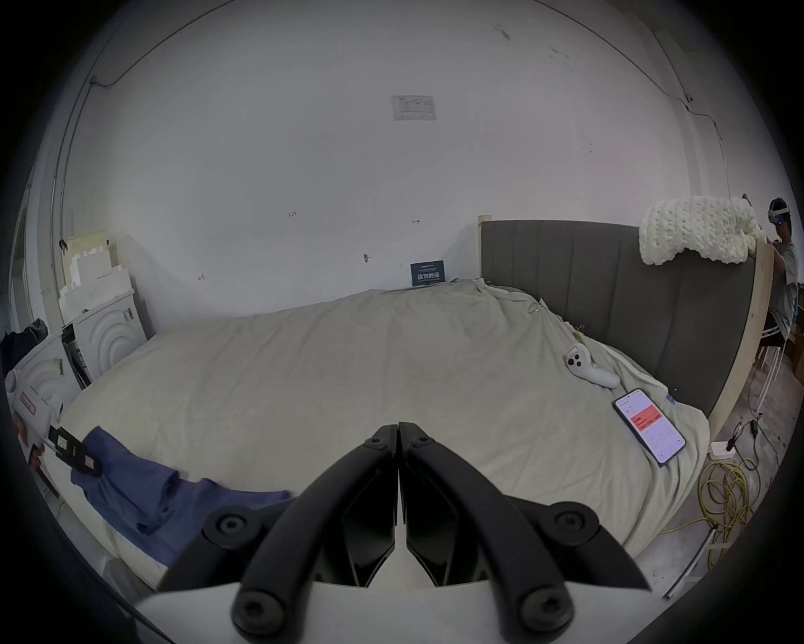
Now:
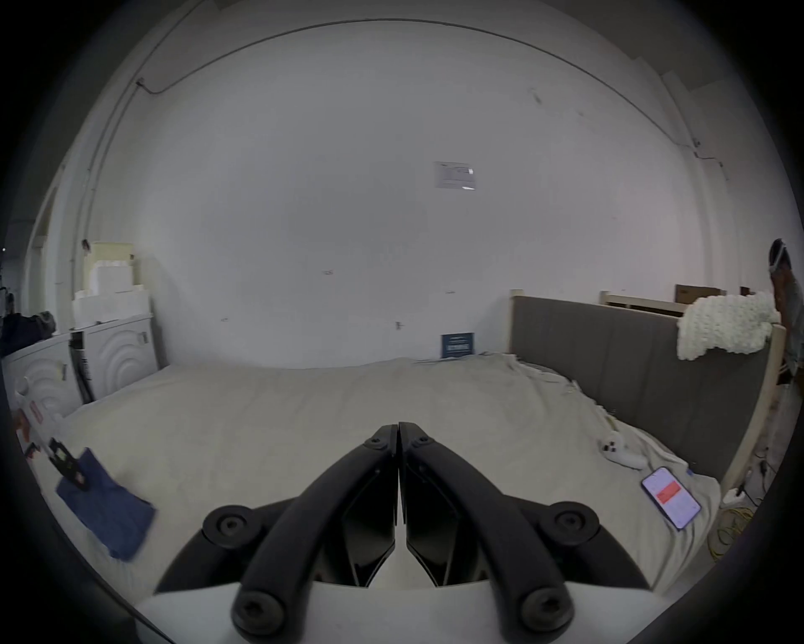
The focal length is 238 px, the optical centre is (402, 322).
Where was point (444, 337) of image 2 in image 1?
[413, 267]
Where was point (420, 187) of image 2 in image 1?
[377, 122]
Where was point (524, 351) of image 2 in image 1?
[493, 275]
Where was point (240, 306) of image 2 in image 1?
[213, 263]
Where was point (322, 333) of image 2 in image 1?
[292, 275]
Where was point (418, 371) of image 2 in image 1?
[386, 299]
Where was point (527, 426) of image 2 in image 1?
[486, 340]
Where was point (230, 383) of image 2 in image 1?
[210, 336]
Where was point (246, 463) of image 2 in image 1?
[216, 397]
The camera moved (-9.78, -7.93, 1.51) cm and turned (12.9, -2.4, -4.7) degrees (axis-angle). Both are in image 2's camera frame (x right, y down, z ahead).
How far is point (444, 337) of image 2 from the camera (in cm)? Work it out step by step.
Match in image 1: (413, 267)
Lens distortion: small
With the camera's turn undone = (413, 267) rotated by (-12.9, 2.4, 4.7) degrees = (425, 323)
Shift in x = 425 - 444 = -19 px
Pixels from centre = 425 - 402 = 23 px
Depth = (focal length * move right - pixels from centre * move ahead) / shift = (238 * (-9.78) - 23 * 1.51) / (-19) = (-2327.64 - 34.73) / (-19) = -2362.37 / (-19) = 124.3 cm
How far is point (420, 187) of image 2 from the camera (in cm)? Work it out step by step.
Match in image 1: (377, 122)
Lens distortion: too large to triangulate
Estimated depth ~ 109.4 cm
